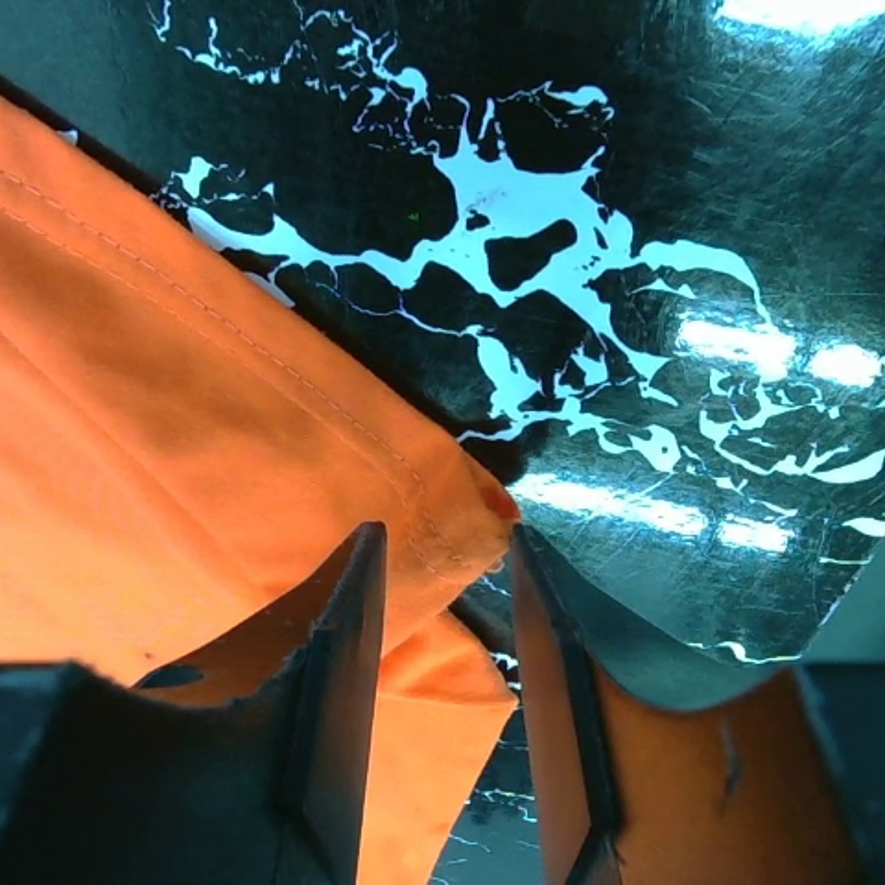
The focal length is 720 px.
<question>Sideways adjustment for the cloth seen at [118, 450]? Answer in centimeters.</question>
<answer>left by 7.9 centimeters</answer>
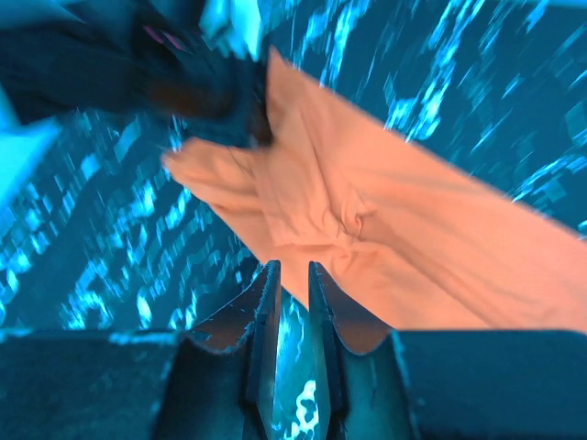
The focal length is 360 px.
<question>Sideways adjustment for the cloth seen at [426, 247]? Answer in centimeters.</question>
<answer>right by 13.3 centimeters</answer>
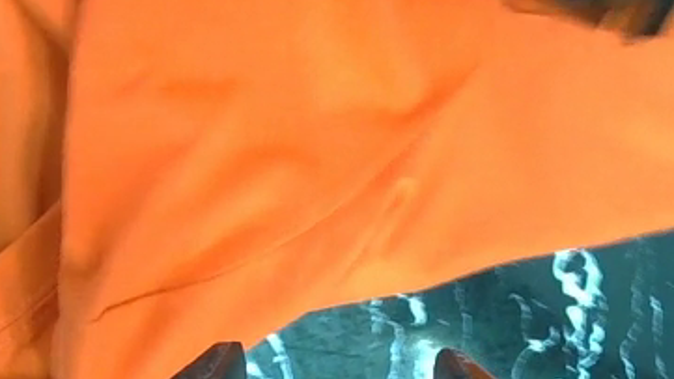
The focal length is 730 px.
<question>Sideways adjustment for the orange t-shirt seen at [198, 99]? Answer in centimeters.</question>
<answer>left by 4.7 centimeters</answer>
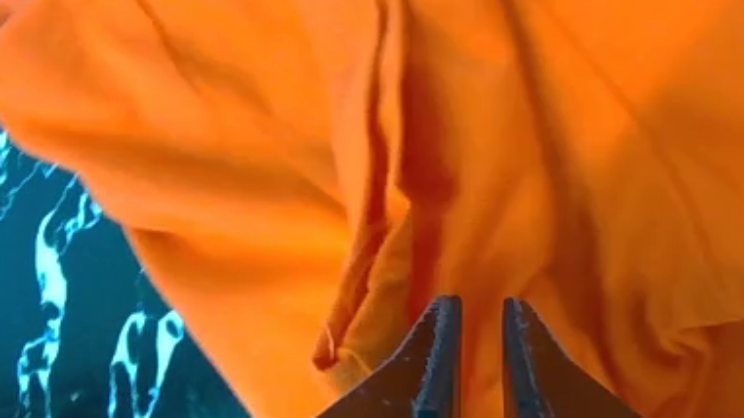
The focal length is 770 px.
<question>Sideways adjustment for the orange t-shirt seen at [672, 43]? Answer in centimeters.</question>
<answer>right by 4.1 centimeters</answer>
